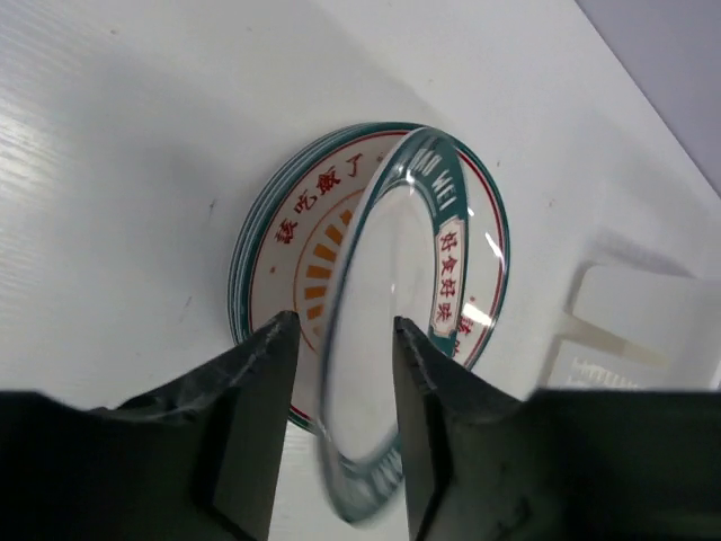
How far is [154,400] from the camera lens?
7.4 cm

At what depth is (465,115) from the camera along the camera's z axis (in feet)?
1.049

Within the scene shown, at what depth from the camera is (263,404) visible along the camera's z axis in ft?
0.318

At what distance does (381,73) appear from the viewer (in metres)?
0.276

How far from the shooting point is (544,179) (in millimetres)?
381

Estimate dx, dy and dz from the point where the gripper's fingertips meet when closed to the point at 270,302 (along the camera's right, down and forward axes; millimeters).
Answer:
(-41, -2, 83)

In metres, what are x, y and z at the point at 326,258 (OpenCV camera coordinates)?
(-0.019, -0.009, 0.249)

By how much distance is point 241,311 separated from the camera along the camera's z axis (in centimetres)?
22.0

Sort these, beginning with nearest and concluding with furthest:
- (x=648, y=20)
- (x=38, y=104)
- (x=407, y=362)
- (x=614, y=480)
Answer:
(x=614, y=480)
(x=407, y=362)
(x=38, y=104)
(x=648, y=20)

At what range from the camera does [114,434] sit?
4.4 centimetres

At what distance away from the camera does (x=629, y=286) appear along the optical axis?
15.54 inches

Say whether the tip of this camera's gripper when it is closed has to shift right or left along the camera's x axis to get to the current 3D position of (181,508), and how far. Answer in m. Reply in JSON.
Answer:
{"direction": "left", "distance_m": 0.019}

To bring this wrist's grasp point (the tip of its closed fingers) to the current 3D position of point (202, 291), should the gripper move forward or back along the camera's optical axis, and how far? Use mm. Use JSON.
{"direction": "forward", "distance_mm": 101}

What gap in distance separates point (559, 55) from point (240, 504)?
396 mm

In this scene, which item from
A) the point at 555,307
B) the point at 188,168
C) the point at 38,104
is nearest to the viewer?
the point at 38,104

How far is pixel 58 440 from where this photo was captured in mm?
37

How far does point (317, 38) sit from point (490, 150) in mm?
159

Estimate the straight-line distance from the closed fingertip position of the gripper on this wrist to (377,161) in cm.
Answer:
12.7

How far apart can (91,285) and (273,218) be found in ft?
0.323

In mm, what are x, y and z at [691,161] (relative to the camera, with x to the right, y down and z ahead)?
(381, -130, 504)

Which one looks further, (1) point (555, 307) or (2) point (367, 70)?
(1) point (555, 307)

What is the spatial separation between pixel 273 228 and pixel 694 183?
1.763 ft

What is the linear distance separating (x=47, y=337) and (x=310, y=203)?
146 millimetres

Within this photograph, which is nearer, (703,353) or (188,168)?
(188,168)

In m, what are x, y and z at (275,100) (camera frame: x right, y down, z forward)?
(-0.048, -0.097, 0.246)

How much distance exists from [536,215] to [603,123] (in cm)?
11.3

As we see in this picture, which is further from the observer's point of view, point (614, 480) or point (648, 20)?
point (648, 20)
